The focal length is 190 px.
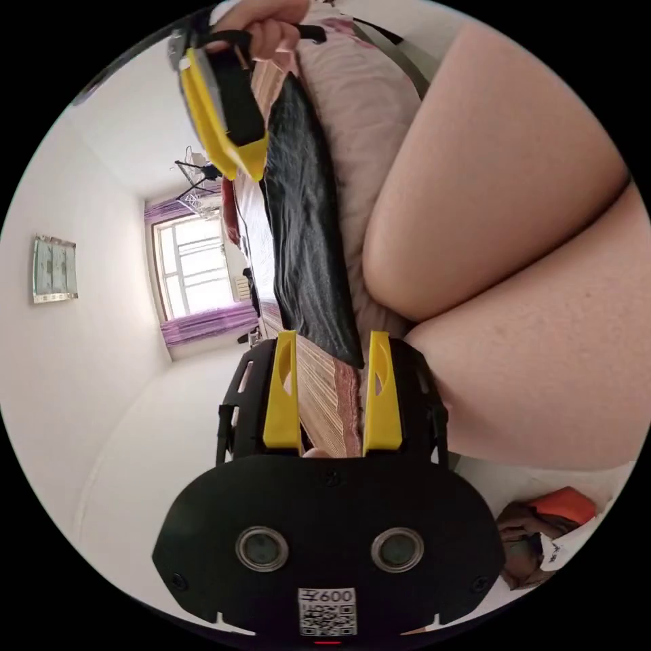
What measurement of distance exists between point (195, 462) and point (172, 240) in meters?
5.318

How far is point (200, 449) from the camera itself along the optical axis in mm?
1665

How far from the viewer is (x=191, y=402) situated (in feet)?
8.385

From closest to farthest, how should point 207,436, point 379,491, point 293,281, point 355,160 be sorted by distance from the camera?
point 379,491
point 355,160
point 293,281
point 207,436

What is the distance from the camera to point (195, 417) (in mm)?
2212

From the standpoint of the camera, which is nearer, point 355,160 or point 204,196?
point 355,160

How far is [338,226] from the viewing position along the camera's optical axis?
0.655 feet

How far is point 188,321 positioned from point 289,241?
5.272 meters

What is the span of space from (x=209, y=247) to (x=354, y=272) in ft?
18.439

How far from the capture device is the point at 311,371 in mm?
479

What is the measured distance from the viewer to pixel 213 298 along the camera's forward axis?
4615 mm

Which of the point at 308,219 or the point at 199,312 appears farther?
the point at 199,312

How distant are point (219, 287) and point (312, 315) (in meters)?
5.387

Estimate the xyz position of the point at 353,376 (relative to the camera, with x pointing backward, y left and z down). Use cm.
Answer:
(-26.0, -3.1, 6.3)

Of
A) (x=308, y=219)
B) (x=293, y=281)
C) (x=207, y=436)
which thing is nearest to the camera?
(x=308, y=219)

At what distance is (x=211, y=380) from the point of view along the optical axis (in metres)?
3.260

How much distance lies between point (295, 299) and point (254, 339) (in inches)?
128.39

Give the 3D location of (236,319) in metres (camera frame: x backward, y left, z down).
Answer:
(-4.652, 2.480, -0.289)

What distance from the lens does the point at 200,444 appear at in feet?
5.693

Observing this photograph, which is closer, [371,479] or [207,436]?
[371,479]

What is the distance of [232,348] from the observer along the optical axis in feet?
15.514

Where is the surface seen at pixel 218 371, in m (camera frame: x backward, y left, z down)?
(-3.603, 2.385, 0.859)

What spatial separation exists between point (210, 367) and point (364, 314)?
178.39 inches
